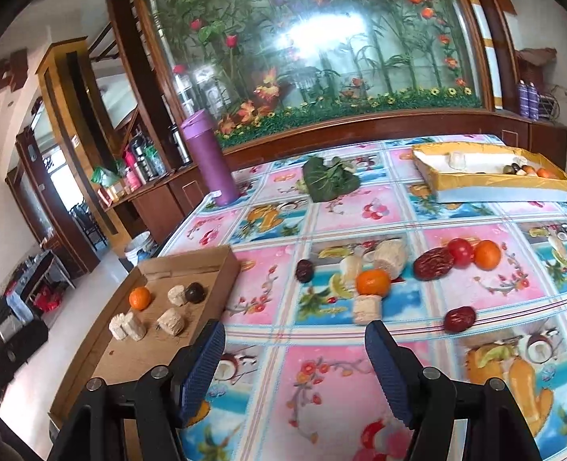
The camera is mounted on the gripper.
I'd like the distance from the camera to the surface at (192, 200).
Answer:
153.4 cm.
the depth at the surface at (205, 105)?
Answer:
132.9 cm.
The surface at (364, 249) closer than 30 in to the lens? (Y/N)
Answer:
Y.
